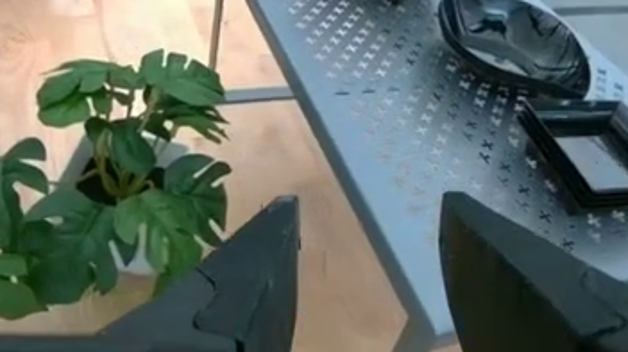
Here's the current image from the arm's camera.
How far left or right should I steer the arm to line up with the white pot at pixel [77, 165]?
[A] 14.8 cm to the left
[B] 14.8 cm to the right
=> A
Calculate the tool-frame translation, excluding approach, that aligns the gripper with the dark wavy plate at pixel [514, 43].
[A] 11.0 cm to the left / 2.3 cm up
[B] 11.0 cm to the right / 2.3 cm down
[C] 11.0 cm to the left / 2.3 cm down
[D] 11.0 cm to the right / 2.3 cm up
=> B
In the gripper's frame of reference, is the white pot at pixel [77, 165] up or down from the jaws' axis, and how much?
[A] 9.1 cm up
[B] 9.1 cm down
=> B
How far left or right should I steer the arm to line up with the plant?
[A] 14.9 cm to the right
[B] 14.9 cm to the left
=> B
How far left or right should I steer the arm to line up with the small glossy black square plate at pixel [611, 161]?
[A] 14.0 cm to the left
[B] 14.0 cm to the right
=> B
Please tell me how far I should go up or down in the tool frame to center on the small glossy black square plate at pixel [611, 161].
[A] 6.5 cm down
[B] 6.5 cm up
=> A
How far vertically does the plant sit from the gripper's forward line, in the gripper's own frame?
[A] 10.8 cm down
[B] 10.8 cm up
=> A
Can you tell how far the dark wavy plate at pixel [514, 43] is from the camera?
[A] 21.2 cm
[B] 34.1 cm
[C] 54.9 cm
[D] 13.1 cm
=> B
